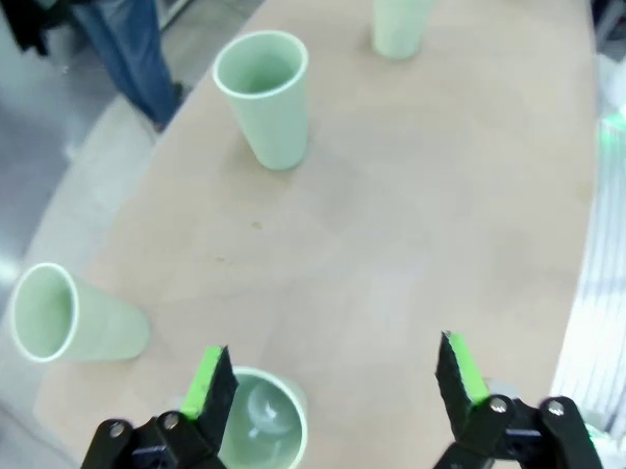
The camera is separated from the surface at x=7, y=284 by 1.44 m.
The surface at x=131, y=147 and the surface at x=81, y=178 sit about 0.30 m from each other.
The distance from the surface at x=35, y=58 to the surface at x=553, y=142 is 2.95 m.
